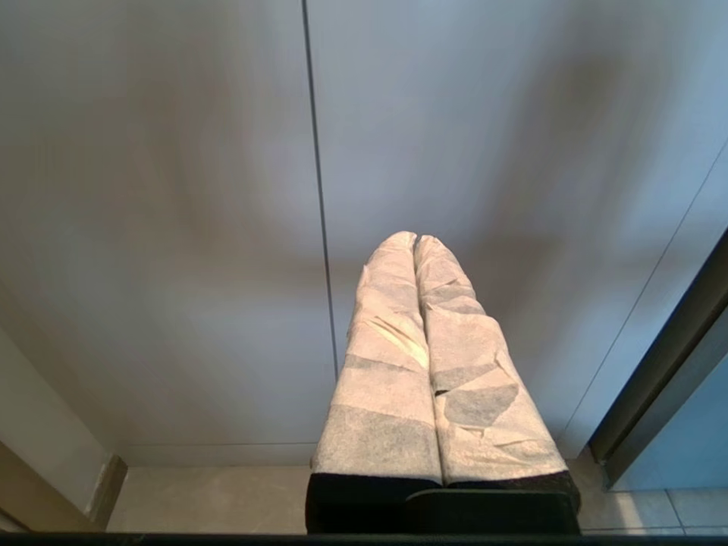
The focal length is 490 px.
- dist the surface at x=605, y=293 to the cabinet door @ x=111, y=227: 27 inches.
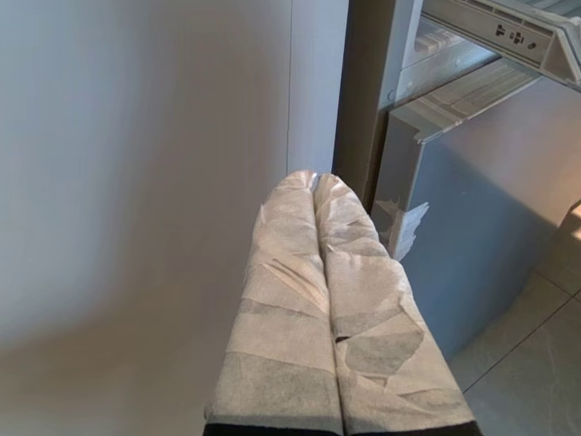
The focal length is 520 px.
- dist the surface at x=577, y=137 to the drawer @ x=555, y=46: 17 inches.
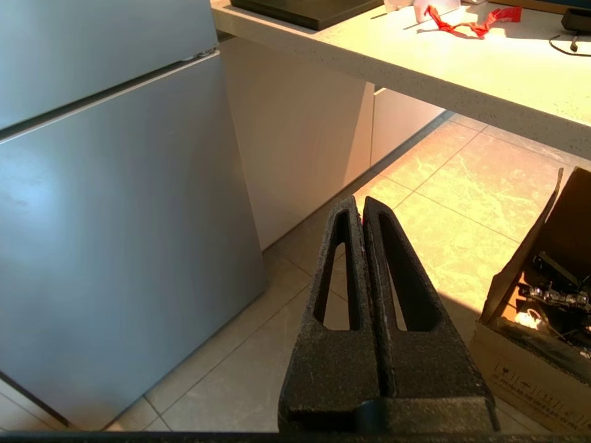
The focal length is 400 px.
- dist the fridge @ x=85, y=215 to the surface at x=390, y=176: 46 inches.
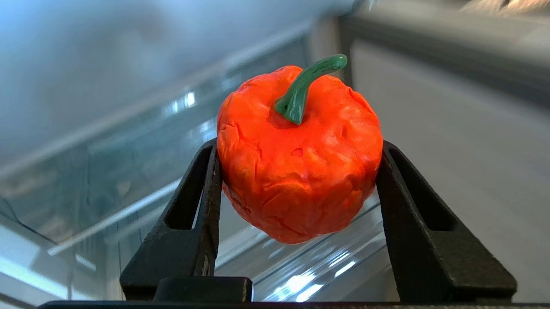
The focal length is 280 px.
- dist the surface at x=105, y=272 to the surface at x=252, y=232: 10 inches.
